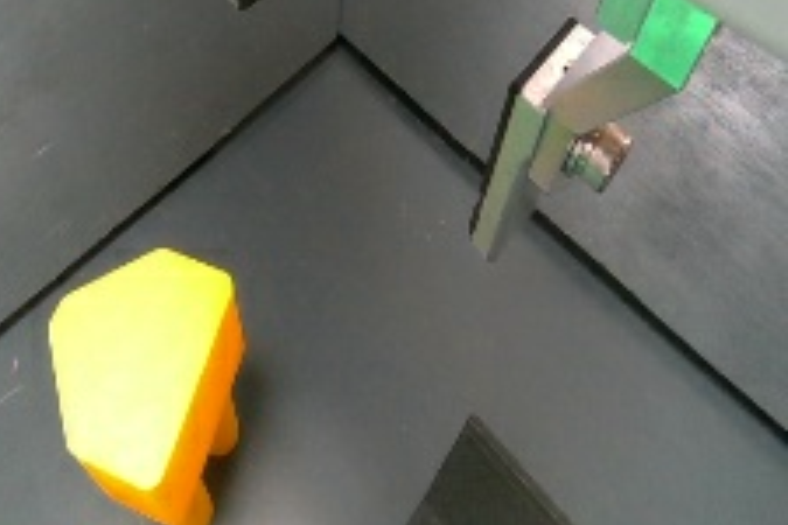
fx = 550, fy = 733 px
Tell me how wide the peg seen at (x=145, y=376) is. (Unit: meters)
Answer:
0.065 meters wide.
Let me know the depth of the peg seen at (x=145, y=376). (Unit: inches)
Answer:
Looks like 7.5 inches.
